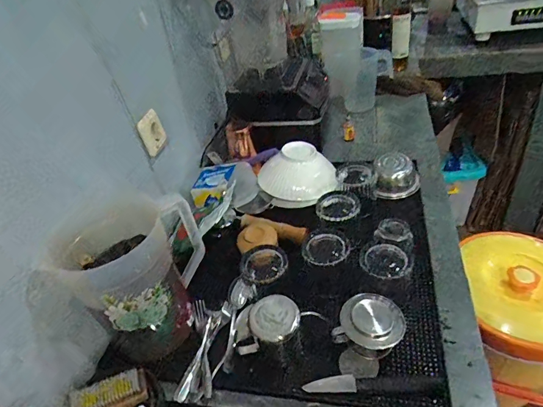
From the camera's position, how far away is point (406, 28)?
4.149 feet

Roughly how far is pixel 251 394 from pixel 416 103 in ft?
3.651

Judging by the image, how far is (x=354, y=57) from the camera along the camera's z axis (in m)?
1.190

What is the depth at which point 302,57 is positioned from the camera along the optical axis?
1.032 metres

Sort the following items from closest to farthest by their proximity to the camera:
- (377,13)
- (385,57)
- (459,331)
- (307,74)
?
1. (459,331)
2. (307,74)
3. (385,57)
4. (377,13)

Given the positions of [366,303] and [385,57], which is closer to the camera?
[366,303]

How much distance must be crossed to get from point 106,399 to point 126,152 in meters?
0.426

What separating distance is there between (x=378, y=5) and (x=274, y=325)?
140.1 centimetres

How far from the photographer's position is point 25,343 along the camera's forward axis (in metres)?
0.528

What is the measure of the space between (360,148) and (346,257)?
49.5 cm

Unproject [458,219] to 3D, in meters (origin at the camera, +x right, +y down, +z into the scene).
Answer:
(1.006, 0.084, 2.040)

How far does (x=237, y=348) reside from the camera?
60.5 cm

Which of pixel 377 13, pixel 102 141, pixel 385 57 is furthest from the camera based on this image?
pixel 377 13

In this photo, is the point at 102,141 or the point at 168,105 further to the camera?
the point at 168,105

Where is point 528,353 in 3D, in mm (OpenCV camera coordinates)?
(497, 291, 733)

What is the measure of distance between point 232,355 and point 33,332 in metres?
0.287

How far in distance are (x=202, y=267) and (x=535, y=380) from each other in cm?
73.8

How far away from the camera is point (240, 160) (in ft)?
3.134

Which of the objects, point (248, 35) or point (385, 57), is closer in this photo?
point (248, 35)

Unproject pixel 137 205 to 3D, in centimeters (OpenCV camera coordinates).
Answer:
(-26.0, 0.4, 73.6)

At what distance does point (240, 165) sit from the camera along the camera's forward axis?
90.3 centimetres

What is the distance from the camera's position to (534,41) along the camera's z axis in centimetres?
140.6

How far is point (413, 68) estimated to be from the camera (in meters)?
1.528
